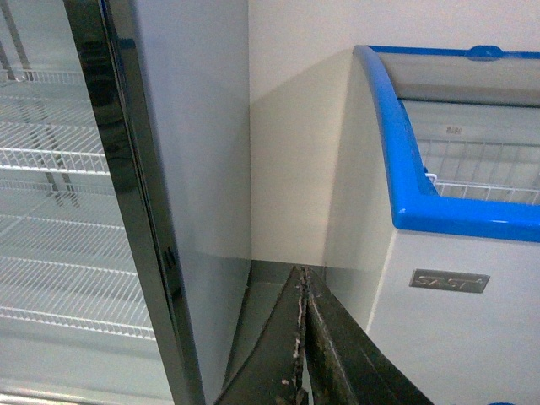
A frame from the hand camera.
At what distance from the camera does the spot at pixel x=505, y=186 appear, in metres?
0.763 metres
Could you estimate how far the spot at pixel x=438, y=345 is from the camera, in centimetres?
37.9 centimetres
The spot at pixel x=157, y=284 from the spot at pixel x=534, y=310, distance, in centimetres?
41.2 centimetres
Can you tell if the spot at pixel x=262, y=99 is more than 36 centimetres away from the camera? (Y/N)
Y
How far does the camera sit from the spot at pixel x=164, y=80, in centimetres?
32.9 centimetres
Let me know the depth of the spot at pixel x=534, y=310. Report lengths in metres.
0.333 metres
